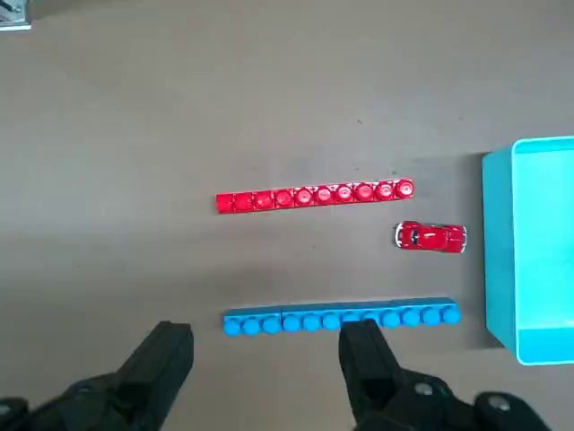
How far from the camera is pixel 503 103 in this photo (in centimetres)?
56.8

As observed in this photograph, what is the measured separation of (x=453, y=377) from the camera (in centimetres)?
60.0

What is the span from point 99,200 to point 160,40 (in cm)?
29.2

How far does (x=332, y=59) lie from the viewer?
57.2cm

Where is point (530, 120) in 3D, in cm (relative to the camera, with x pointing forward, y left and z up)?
(56.8, -39.8, 16.3)

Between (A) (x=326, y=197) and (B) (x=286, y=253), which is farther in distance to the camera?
(B) (x=286, y=253)

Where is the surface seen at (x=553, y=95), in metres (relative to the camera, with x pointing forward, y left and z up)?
(0.565, -0.433, 0.203)

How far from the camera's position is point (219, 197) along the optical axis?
0.544 m

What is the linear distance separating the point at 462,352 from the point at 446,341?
3.4cm

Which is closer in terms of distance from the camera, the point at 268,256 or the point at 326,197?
the point at 326,197

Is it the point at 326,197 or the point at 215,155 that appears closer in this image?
the point at 326,197

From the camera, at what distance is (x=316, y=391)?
609mm

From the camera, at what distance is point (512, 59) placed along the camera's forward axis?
563 millimetres

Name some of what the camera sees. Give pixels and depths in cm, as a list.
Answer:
- light blue box (546, 251): 57.8 cm

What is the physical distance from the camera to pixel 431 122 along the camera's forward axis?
0.573 metres

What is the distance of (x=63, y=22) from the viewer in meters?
0.581

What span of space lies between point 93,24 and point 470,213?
0.710 meters

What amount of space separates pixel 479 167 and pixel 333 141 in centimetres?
24.8
